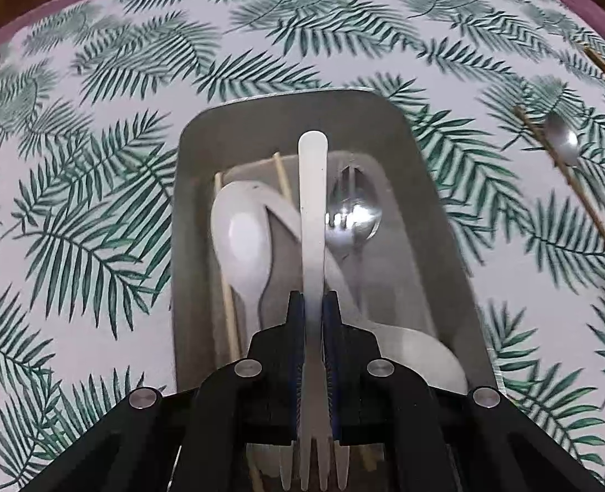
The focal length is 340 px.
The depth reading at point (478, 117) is 23.9 cm.
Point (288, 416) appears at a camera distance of 7.2 cm.
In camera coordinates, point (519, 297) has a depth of 17.6 cm.
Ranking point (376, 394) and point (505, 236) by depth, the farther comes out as point (505, 236).
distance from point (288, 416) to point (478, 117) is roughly 26.5 cm
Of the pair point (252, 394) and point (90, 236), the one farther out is point (90, 236).
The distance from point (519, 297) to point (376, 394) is 15.2 cm.
